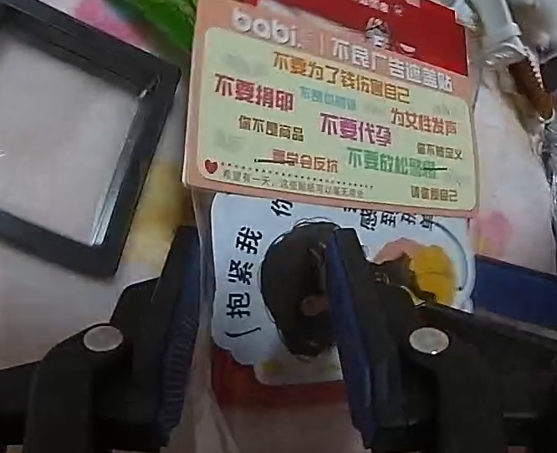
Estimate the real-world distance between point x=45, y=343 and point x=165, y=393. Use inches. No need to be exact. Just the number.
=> 3
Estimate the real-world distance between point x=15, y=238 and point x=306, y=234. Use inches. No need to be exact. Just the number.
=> 3
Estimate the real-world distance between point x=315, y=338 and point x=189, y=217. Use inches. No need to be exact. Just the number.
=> 2
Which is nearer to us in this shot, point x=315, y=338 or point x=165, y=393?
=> point x=165, y=393
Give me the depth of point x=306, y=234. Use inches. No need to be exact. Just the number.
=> 6
